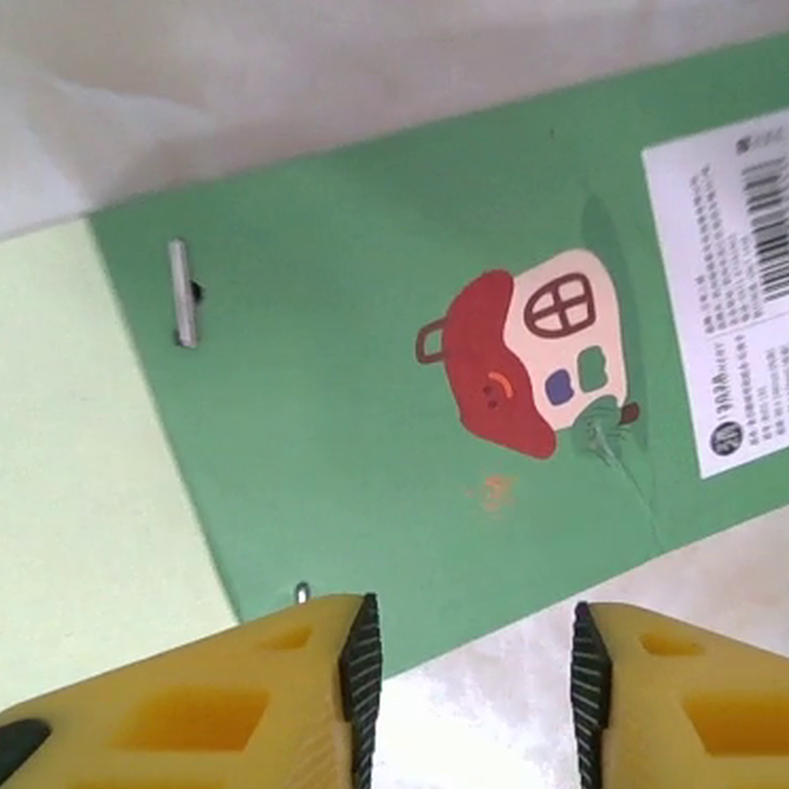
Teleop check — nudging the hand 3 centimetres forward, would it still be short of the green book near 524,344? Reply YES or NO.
YES
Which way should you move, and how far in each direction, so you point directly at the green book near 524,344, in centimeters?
right by 0.8 centimetres and up by 0.8 centimetres
